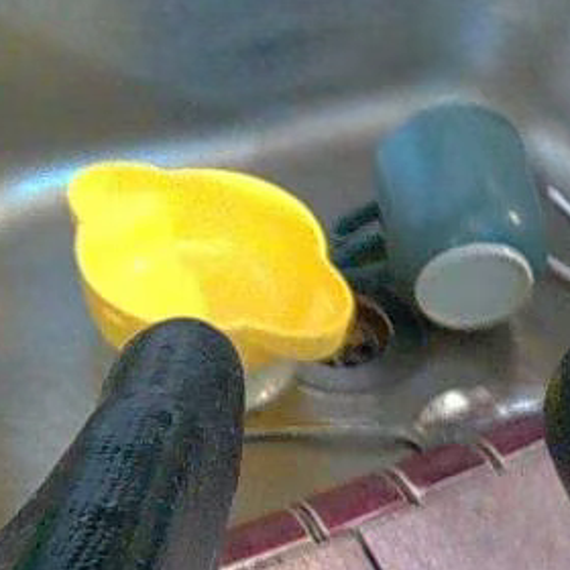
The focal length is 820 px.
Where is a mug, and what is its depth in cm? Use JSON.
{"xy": [459, 241], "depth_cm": 36.8}
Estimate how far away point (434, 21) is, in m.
0.49
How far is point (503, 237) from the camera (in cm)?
37.1
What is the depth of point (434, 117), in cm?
41.3
